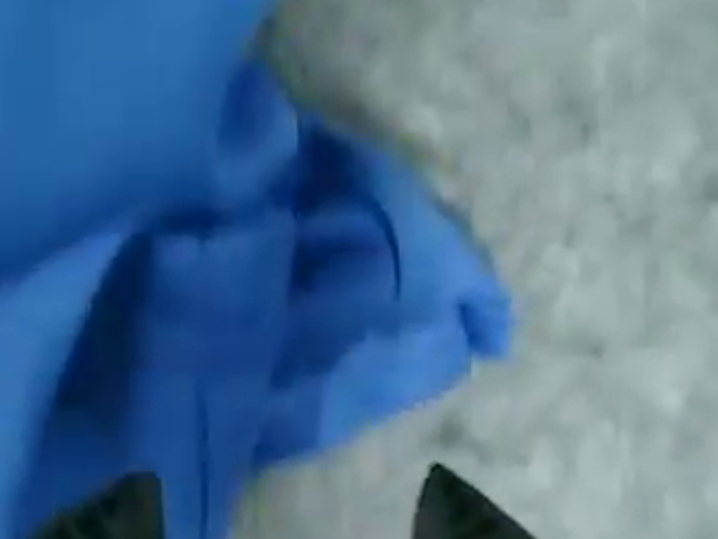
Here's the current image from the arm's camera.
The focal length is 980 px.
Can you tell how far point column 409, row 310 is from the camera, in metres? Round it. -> about 0.18 m
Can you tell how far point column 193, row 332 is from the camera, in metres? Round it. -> about 0.17 m
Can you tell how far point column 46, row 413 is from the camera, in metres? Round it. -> about 0.17 m
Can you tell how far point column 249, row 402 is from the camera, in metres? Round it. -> about 0.17 m
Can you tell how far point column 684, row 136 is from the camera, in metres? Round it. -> about 0.18 m
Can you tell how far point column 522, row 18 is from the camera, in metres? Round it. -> about 0.18 m
